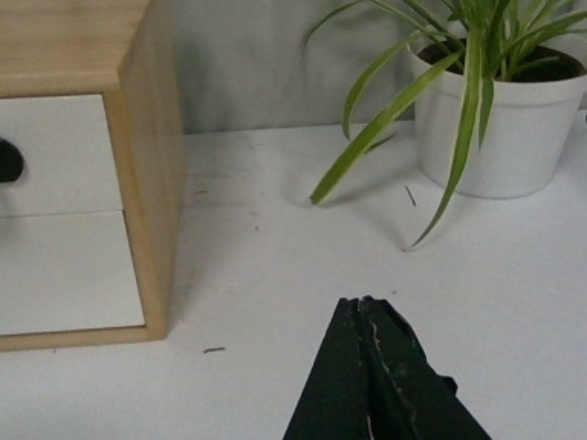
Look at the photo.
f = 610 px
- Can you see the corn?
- no
- What's the z-distance of point <382, 214> from the camera? A rough figure will do.
- 63 cm
- Checking: how far is the white pot from my camera right now? A rough figure will do. (Use "absent" if it's out of view.)
- 58 cm
- Estimate how far from the lens point <384, 356> is. A rough figure will do.
- 8 cm
